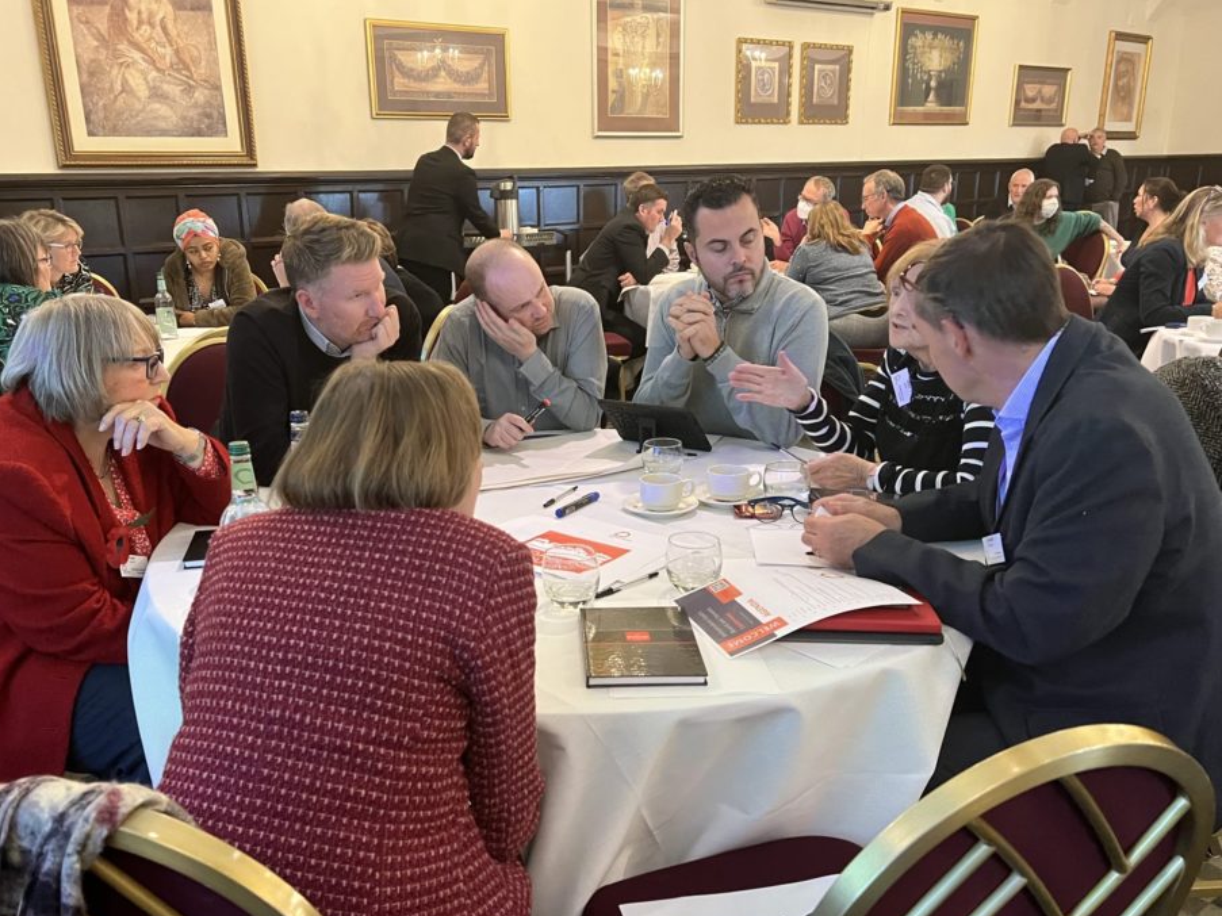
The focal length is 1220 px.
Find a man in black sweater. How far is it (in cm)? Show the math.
Location: (311, 334)
Endpoints: (228, 440), (376, 237)
Span in the image = sqrt((376 - 228)^2 + (440 - 237)^2) = 251 px
True span: about 61.5 cm
Depth = focal length * true span / span in the image = 1220 * 61.5 / 251 = 298.9 cm
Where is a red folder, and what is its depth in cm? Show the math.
Location: (874, 627)
Endpoints: (785, 637), (939, 621)
Span in the image = sqrt((939 - 785)^2 + (637 - 621)^2) = 155 px
True span: about 24.6 cm
Depth = focal length * true span / span in the image = 1220 * 24.6 / 155 = 193.6 cm
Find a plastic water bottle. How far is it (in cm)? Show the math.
Location: (241, 486)
Endpoints: (241, 443), (241, 518)
Span in the image = 518 - 443 = 75 px
True span: about 14.4 cm
Depth = focal length * true span / span in the image = 1220 * 14.4 / 75 = 234.2 cm
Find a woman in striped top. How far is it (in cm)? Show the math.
Location: (884, 409)
Endpoints: (740, 365), (984, 444)
Span in the image = sqrt((984 - 740)^2 + (444 - 365)^2) = 256 px
True span: about 58.5 cm
Depth = focal length * true span / span in the image = 1220 * 58.5 / 256 = 278.8 cm
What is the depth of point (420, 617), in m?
1.611
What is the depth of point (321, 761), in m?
1.580
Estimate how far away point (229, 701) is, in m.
1.626
